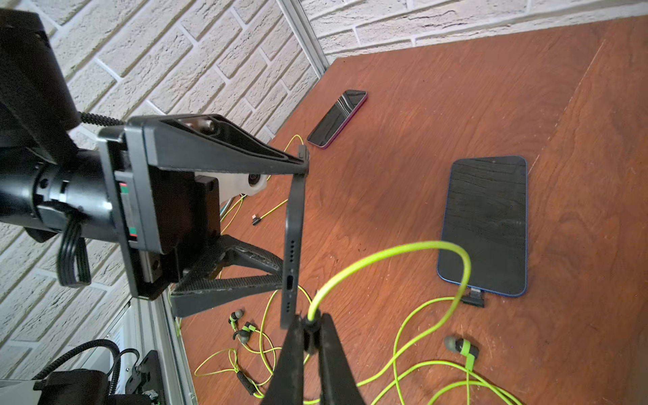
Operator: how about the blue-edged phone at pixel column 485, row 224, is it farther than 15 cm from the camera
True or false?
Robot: True.
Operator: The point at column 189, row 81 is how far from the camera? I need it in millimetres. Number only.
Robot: 511
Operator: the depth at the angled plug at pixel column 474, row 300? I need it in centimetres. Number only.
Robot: 20.8
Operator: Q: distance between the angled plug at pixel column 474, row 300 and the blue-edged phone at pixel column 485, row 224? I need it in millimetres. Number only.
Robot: 74
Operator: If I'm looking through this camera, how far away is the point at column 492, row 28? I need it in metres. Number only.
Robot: 0.369
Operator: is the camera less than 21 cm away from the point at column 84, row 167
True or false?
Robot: True.
